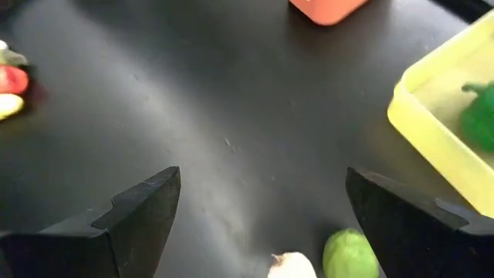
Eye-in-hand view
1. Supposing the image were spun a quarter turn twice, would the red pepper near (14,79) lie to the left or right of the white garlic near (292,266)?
Right
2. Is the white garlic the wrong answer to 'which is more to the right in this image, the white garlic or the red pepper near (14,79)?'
No
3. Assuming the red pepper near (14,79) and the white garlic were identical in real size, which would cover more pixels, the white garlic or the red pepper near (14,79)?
The white garlic
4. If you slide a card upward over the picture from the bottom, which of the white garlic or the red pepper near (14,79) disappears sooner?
The white garlic
